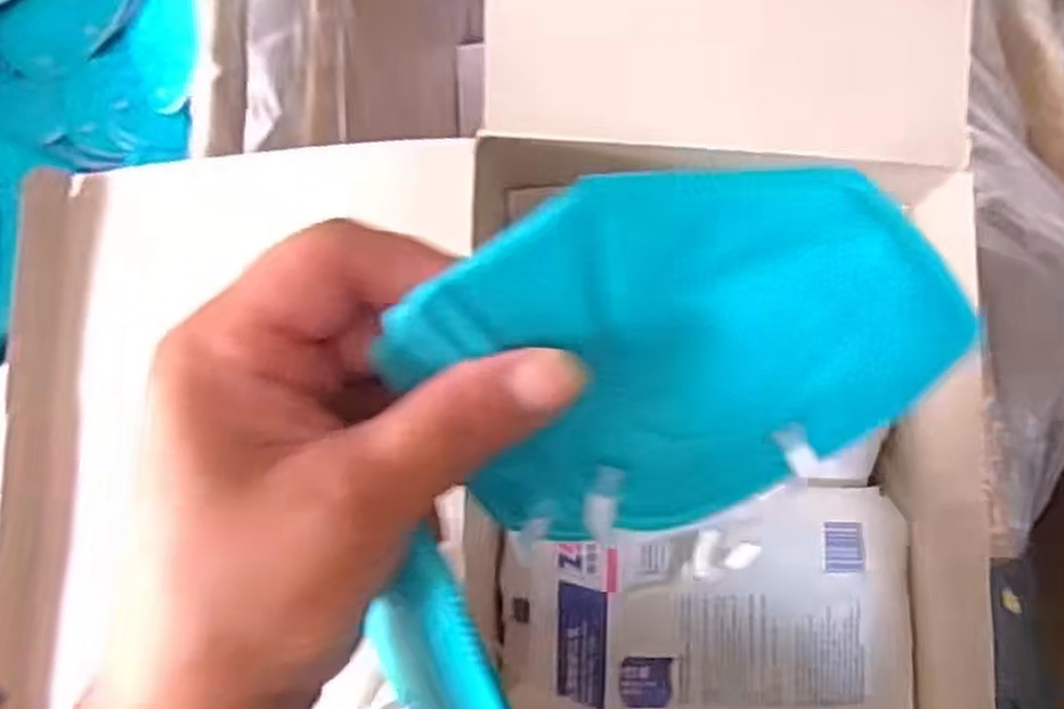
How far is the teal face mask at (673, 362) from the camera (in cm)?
22.1
